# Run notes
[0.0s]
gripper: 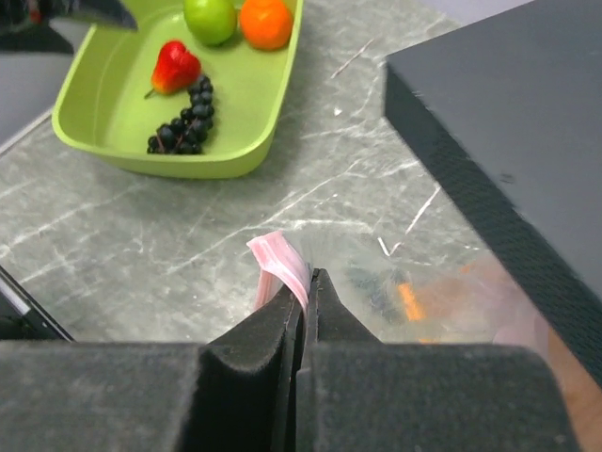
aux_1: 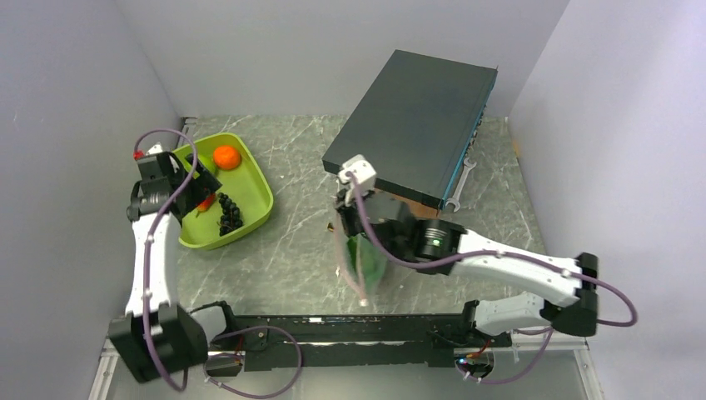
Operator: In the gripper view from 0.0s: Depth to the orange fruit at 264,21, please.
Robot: That's 59.7 centimetres.
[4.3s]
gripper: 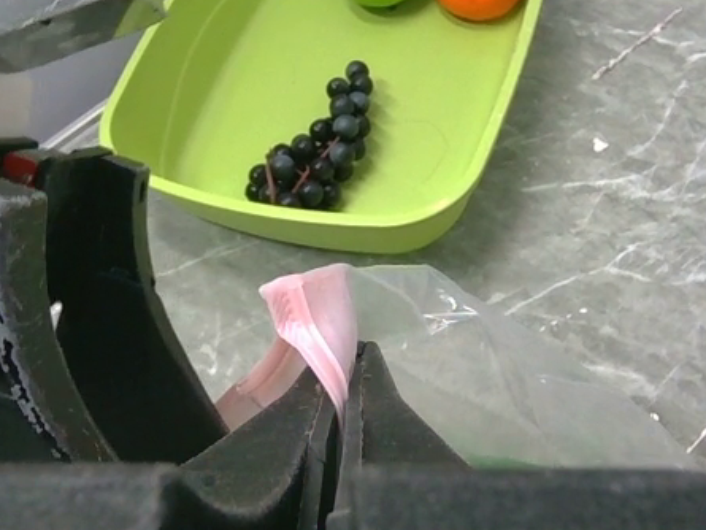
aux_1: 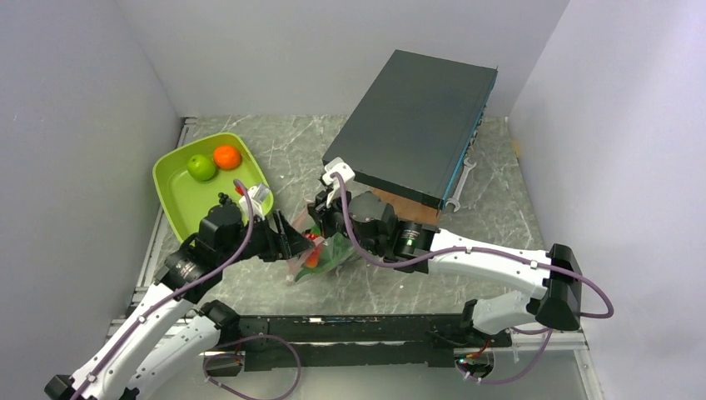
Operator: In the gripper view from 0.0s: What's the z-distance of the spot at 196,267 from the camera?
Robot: Depth: 49.5 centimetres.
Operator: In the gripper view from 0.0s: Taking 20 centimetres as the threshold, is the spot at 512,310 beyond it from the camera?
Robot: Yep.
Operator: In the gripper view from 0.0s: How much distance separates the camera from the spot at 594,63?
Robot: It's 20.1 centimetres away.
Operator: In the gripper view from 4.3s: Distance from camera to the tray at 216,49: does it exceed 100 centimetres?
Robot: Nope.
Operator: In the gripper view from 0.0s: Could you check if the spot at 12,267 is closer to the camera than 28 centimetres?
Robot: Nope.
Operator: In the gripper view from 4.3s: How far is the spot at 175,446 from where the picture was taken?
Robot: Estimated at 21.9 centimetres.
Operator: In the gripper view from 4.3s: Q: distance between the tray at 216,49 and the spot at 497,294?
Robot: Looks like 32.2 centimetres.
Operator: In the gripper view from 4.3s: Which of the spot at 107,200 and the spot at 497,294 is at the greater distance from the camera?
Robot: The spot at 497,294, I'd say.
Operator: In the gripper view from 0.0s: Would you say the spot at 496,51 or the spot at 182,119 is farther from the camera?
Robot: The spot at 182,119 sits farther back.
